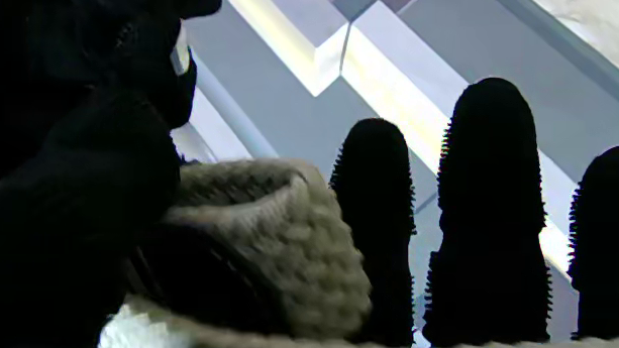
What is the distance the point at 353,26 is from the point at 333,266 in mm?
409

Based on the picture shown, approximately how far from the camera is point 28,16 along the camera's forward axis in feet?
0.511

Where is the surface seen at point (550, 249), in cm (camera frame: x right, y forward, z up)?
(17.0, 38.1, -5.3)

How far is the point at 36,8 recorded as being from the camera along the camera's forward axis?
0.514 ft

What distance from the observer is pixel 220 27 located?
52.6 centimetres

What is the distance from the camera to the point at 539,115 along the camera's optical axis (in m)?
0.409

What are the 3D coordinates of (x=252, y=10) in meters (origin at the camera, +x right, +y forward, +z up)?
(-0.052, 0.519, 0.154)

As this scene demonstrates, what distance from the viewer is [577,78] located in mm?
407

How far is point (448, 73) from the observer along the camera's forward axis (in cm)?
44.1

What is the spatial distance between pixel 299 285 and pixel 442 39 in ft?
1.285

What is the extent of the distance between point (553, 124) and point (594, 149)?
34 millimetres

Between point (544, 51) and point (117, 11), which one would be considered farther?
point (544, 51)

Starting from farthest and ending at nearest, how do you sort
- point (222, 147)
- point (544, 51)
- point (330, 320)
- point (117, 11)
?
point (222, 147), point (544, 51), point (117, 11), point (330, 320)

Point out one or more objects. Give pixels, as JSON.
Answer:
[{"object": "coil", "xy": [281, 244]}]

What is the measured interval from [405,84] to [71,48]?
1.090 feet

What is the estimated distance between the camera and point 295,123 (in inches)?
18.79

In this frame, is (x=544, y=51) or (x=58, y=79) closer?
(x=58, y=79)

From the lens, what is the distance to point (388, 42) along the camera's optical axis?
46.6 centimetres
